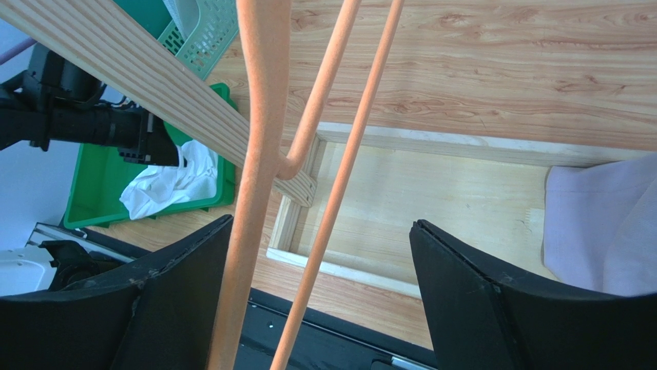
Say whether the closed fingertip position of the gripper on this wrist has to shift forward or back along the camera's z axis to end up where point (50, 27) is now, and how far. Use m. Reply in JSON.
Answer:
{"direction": "forward", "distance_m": 0.037}

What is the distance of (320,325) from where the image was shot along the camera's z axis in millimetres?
508

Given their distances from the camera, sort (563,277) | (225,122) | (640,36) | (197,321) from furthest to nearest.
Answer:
(640,36) > (563,277) > (225,122) > (197,321)

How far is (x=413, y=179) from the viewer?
1.728ft

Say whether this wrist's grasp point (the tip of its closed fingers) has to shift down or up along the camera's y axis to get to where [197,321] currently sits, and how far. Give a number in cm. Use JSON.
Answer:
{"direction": "down", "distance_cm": 2.7}

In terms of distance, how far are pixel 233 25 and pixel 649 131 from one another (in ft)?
2.551

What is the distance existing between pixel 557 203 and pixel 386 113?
11.44 inches

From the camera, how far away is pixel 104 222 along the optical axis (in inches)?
25.41

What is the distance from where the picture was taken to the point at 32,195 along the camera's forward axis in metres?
0.750

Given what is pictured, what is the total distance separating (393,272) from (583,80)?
410mm

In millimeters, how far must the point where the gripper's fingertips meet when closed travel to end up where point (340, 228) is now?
394

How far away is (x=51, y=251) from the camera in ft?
1.712

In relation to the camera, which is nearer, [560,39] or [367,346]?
[367,346]

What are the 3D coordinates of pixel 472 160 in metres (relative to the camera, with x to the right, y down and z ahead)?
(0.228, -0.036, 0.508)

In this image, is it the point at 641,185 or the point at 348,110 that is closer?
the point at 641,185

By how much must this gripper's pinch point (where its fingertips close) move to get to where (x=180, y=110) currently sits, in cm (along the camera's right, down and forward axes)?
(-11.8, -7.8, 12.3)

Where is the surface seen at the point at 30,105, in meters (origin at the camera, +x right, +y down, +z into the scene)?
(-0.358, -0.095, 0.398)

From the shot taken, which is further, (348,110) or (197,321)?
(348,110)

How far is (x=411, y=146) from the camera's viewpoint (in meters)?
0.542

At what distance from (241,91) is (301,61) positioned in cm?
14.2

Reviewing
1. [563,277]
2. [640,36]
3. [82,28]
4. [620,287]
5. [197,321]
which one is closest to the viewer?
[197,321]

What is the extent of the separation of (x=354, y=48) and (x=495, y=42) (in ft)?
0.819

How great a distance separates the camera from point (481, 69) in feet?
1.815

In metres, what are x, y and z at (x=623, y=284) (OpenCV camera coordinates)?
(0.331, 0.112, 0.362)

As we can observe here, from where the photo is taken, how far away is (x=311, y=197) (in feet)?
1.857

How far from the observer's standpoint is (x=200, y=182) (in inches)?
23.80

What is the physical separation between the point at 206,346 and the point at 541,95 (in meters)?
0.581
